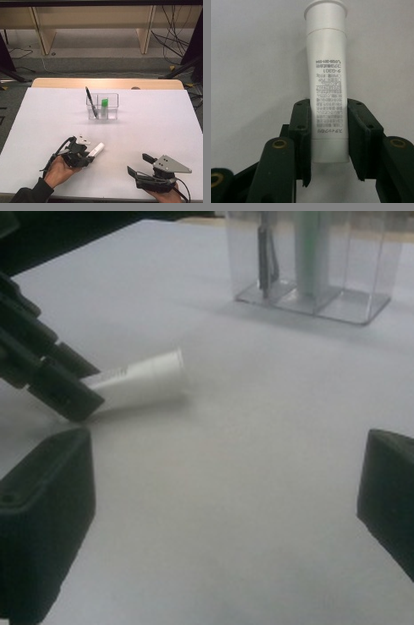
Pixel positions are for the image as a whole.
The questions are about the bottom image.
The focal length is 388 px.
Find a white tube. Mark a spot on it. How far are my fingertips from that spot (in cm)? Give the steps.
Where the fingertips would meet: pixel (221, 446), depth ~ 11.2 cm
White tube: pixel (144, 377), depth ~ 24.0 cm
Forward = object depth - fingertip depth = 24.0 - 11.2 = 12.8 cm
Right of the fingertips ~ -3.8 cm
Down from the fingertips ~ -3.6 cm
Straight-line distance = sqrt(forward**2 + right**2 + down**2) = sqrt(12.8**2 + (-3.8)**2 + (-3.6)**2) = 13.8 cm
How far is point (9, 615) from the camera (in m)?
0.068
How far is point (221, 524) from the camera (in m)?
0.186
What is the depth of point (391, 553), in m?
0.088
